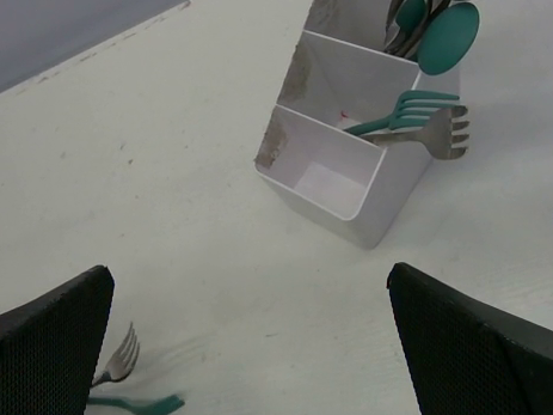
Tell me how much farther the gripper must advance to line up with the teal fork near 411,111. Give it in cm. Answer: Approx. 13 cm.
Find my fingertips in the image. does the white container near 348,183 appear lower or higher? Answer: In the image, the white container near 348,183 appears higher than the fingertips.
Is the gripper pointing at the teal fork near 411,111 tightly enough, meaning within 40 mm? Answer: no
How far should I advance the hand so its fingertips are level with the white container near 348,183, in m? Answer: 0.19 m ahead.
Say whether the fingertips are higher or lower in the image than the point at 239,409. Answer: The fingertips are higher in the image.
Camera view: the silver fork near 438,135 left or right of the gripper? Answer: My answer: right.
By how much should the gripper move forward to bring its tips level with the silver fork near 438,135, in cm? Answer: 10 cm forward.
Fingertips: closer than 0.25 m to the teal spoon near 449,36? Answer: yes
